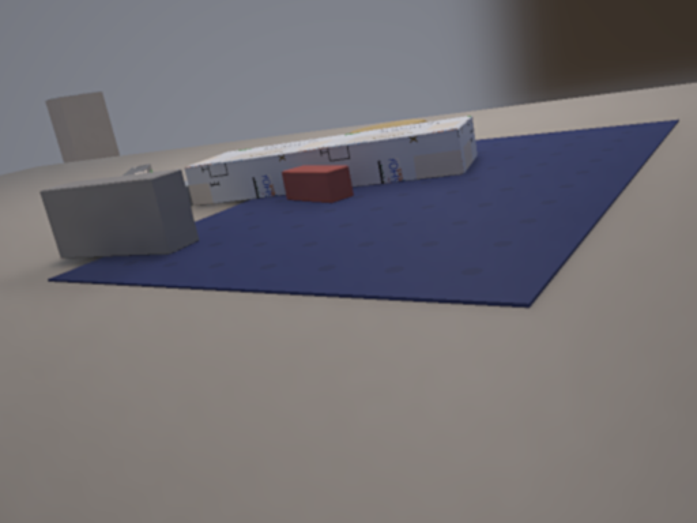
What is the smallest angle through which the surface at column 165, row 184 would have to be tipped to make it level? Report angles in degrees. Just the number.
90
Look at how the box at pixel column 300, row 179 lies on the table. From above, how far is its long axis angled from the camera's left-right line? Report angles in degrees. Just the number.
51
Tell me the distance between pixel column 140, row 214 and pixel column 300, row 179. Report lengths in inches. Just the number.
5.6
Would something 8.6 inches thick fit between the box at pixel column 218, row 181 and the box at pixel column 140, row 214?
nope
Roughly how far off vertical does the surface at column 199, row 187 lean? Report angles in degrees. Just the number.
0
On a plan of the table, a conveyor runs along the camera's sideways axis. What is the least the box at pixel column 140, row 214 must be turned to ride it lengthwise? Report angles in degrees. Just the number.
27
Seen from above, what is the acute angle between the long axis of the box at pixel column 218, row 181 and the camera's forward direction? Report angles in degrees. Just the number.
69
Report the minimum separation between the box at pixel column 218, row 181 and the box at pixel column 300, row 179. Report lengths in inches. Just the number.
0.2
